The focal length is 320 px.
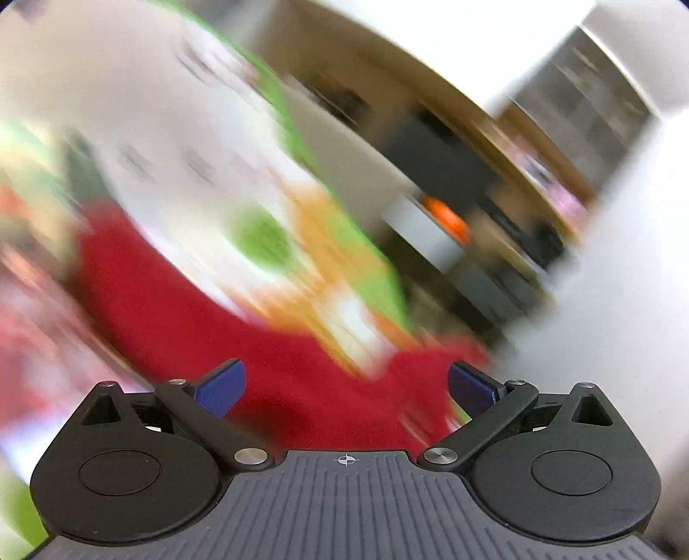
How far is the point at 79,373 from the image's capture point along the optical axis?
0.148 metres

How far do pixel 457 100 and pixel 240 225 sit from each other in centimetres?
153.6

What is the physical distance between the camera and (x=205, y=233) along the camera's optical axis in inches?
16.05

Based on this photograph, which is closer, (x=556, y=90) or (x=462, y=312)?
(x=462, y=312)

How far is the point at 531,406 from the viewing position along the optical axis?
8.1 cm

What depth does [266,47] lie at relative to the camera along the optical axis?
1.695 m

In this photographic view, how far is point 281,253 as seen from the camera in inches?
21.88

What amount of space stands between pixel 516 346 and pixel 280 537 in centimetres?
175.9

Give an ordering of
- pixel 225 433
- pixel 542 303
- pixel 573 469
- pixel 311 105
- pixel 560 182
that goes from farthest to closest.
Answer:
pixel 560 182 → pixel 311 105 → pixel 542 303 → pixel 225 433 → pixel 573 469

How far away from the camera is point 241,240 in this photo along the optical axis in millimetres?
476

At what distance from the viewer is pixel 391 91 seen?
1716mm

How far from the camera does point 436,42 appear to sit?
123.1cm

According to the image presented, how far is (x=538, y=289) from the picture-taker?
1056mm

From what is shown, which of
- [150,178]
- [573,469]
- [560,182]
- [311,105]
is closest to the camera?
[573,469]

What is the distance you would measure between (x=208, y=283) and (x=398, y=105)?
1.831 meters

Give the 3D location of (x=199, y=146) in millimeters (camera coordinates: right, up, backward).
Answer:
(-212, 199, -399)

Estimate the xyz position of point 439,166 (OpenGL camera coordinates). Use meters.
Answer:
(0.531, 0.678, -1.710)

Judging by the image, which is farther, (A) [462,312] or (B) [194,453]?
(A) [462,312]

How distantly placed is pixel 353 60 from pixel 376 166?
0.972 m

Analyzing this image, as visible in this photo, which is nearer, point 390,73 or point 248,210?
point 248,210

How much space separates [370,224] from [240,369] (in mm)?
1354

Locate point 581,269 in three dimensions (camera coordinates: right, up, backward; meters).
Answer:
(1.255, 0.086, -1.391)

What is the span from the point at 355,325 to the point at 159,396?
1.590 feet
